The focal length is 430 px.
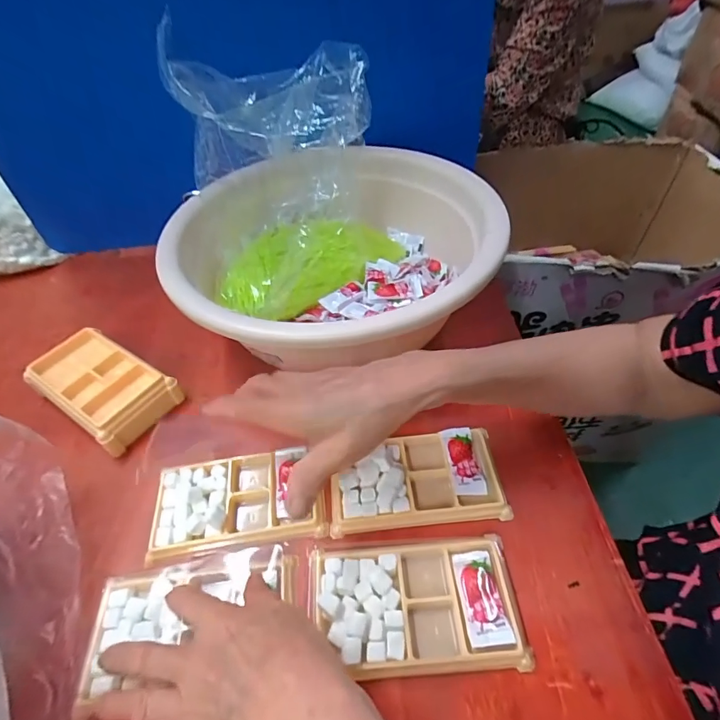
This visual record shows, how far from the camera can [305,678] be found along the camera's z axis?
198 mm

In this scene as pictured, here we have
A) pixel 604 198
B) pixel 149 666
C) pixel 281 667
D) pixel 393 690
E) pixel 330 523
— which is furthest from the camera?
pixel 604 198

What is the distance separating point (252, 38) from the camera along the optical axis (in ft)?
1.105

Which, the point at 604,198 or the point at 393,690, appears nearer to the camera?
the point at 393,690

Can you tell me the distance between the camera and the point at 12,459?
326 mm

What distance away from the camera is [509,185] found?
37.40 inches

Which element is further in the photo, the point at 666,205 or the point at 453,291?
the point at 666,205

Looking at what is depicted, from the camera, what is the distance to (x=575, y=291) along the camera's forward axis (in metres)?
0.663

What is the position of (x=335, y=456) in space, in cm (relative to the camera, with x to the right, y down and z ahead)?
(-1.5, 5.8, 25.7)

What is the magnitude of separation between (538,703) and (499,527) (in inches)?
4.05

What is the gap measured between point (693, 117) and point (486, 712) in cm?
231.9

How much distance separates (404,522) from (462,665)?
0.093 meters

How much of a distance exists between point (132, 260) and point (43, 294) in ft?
0.379

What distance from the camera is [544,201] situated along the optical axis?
970 mm

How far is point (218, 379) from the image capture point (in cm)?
43.3

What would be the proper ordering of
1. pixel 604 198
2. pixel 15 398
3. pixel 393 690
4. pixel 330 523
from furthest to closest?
1. pixel 604 198
2. pixel 15 398
3. pixel 330 523
4. pixel 393 690

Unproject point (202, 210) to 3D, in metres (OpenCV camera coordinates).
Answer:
(-0.158, -0.150, 0.426)

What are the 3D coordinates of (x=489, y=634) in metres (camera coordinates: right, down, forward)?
(0.081, 0.172, 0.266)

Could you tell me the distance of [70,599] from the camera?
0.302 m

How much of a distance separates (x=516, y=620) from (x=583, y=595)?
5.3cm

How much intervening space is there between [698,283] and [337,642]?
727mm

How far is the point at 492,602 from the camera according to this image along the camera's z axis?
0.275 metres
